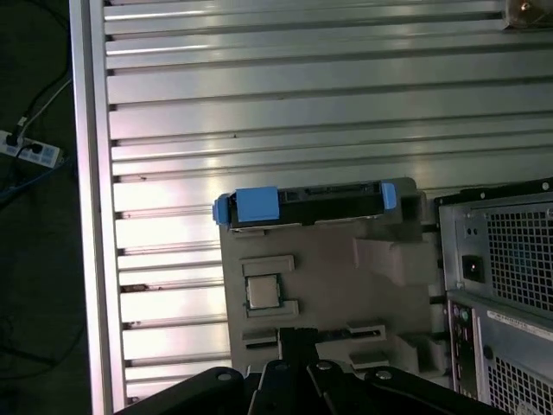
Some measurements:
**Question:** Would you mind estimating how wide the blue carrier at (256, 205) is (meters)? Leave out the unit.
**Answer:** 0.024

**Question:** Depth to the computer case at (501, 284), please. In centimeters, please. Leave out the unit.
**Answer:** 29.9

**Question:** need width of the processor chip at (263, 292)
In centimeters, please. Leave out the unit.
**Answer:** 3.4

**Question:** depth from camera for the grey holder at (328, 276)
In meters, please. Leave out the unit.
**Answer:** 0.367

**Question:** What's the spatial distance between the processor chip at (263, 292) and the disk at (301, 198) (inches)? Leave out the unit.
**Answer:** 6.5

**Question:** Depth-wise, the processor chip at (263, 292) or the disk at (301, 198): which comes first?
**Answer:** disk

